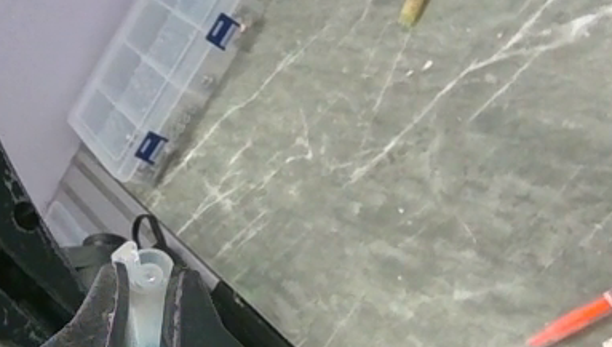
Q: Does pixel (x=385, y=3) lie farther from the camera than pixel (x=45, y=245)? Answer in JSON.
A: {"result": true}
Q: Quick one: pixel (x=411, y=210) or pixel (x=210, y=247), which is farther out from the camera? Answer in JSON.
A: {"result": "pixel (x=210, y=247)"}
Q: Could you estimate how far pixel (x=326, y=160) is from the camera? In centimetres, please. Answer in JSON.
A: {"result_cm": 51.9}
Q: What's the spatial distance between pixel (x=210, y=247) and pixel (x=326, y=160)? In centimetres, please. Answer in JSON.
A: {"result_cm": 12.4}
